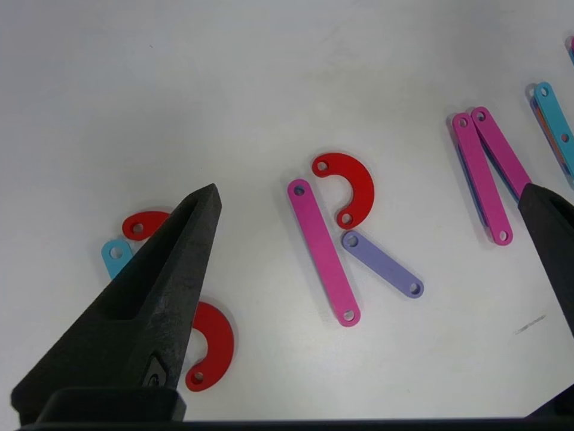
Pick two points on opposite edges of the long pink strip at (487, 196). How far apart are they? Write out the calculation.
Actual size ~ 12.9 cm
Edges: (458, 114), (504, 245)
Size in the image = sqrt((504 - 458)**2 + (245 - 114)**2) = 139 px
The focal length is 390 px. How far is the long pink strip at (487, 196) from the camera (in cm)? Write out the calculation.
Depth = focal length * actual size / size in the image = 390 * 12.9 / 139 = 36.2 cm
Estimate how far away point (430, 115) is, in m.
0.365
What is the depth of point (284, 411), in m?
0.320
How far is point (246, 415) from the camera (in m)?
0.314
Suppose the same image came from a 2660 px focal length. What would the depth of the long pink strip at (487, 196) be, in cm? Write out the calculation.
Depth = focal length * actual size / size in the image = 2660 * 12.9 / 139 = 246.9 cm
